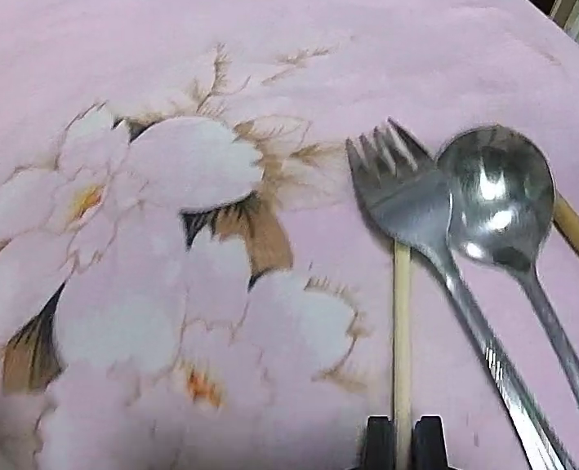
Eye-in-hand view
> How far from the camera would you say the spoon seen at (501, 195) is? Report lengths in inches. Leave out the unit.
6
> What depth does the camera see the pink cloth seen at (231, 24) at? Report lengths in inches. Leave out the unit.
9
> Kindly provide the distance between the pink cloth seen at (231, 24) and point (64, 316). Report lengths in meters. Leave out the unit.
0.16
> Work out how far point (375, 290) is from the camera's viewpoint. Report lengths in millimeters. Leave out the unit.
141
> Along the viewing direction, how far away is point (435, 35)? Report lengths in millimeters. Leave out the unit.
240
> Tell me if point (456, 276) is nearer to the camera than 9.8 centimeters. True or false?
false
